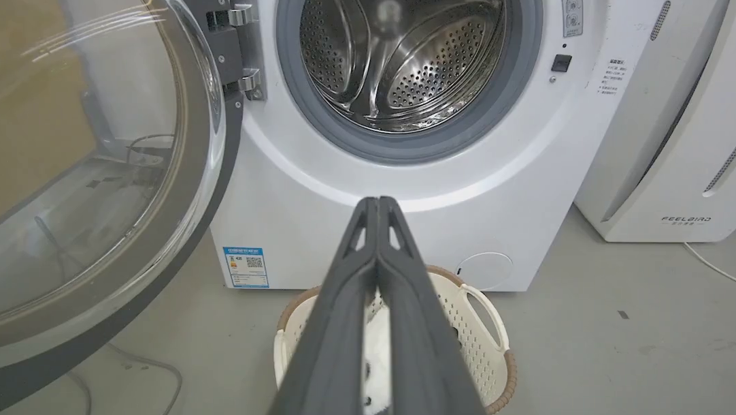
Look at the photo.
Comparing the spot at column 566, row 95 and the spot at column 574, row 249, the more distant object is the spot at column 574, row 249.
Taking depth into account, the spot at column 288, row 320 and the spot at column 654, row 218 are 35 inches apart.
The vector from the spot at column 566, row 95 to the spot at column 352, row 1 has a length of 19 inches.
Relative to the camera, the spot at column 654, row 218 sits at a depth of 31 inches.
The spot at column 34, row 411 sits 20 inches from the camera.
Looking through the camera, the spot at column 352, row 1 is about 27 inches away.
